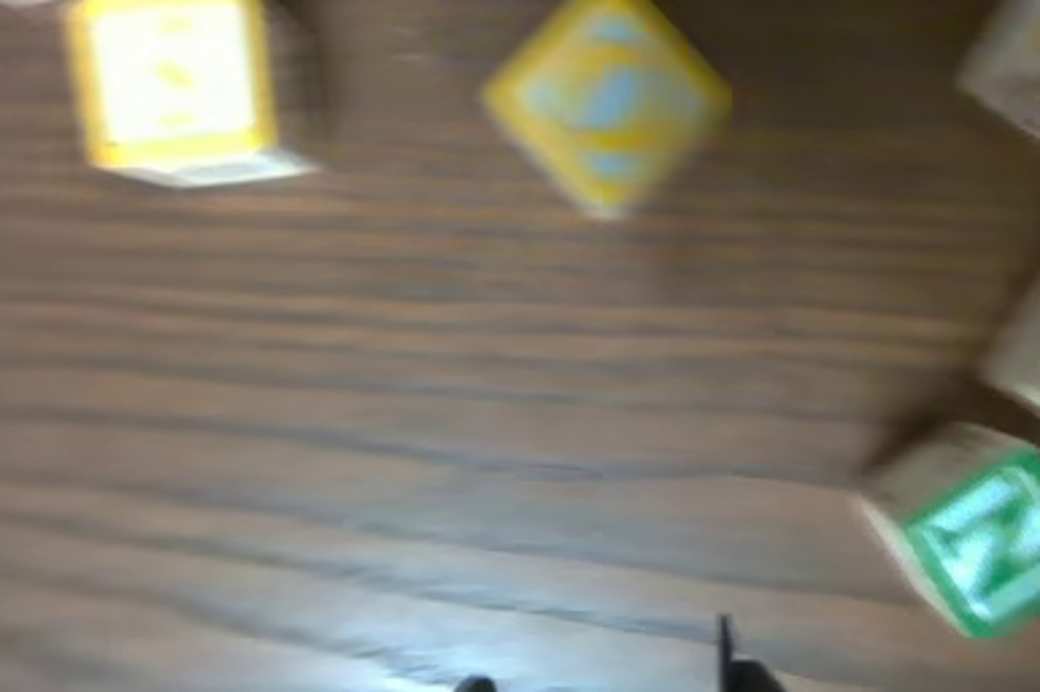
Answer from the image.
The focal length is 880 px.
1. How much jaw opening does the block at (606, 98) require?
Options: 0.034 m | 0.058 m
0.034 m
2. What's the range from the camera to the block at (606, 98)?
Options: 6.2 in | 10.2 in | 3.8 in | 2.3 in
6.2 in
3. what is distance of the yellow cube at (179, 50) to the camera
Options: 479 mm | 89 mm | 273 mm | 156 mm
156 mm
